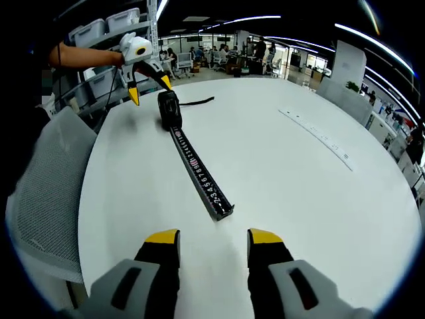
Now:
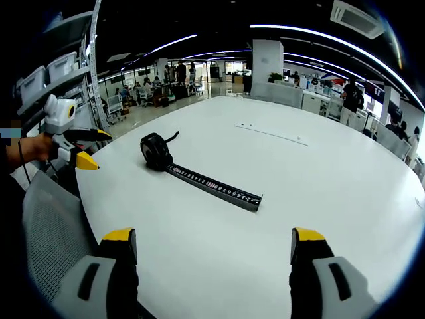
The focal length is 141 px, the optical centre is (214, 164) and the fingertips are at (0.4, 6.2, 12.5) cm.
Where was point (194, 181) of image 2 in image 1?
[183, 151]
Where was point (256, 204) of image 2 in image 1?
[222, 214]
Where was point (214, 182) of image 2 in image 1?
[198, 161]
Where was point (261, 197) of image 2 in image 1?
[231, 207]
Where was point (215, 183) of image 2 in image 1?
[198, 162]
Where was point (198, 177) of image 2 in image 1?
[189, 149]
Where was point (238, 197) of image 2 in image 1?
[208, 191]
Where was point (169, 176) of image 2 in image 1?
[169, 137]
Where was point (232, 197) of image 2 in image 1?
[202, 187]
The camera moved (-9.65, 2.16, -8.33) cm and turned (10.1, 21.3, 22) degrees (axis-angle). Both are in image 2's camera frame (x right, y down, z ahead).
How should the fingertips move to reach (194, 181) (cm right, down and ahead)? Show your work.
In image 1: (183, 151)
Lens distortion: small
Without the rotation = (183, 151) rotated by (-10.1, -21.3, -22) degrees = (123, 202)
Parallax in x = 123 - 194 = -71 px
Pixels from centre = 123 - 214 = -91 px
Depth = (focal length * move right - pixels from centre * move ahead) / parallax = (141 * (-9.65) - (-91) * (-8.33)) / (-71) = (-1360.65 - 758.03) / (-71) = -2118.68 / (-71) = 29.8 cm
Right of the camera = (x - centre x) * depth / focal length = (194 - 214) * 29.8 / 141 = -4.2 cm
Down from the camera = (y - centre y) * depth / focal length = (181 - 164) * 29.8 / 141 = 3.6 cm
From the fingertips = (right, down, depth) - fingertips = (-4.2, 3.6, 29.8) - (0.4, 6.2, 12.5) = (-4.6, -2.6, 17.3) cm
If I closed now, would that point be between the fingertips? no
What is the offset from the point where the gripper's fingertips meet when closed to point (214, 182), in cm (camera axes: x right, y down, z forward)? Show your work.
In image 1: (198, 161)
Lens distortion: small
Without the rotation = (198, 161) rotated by (-10.1, -21.3, -22) degrees = (145, 205)
Parallax in x = 145 - 214 = -69 px
Pixels from centre = 145 - 214 = -69 px
Depth = (focal length * move right - pixels from centre * move ahead) / parallax = (141 * (-9.65) - (-69) * (-8.33)) / (-69) = (-1360.65 - 574.77) / (-69) = -1935.42 / (-69) = 28.0 cm
Right of the camera = (x - centre x) * depth / focal length = (214 - 214) * 28.0 / 141 = 0.0 cm
Down from the camera = (y - centre y) * depth / focal length = (182 - 164) * 28.0 / 141 = 3.6 cm
From the fingertips = (right, down, depth) - fingertips = (0.0, 3.6, 28.0) - (0.4, 6.2, 12.5) = (-0.4, -2.6, 15.5) cm
If I closed now, would that point be between the fingertips? no
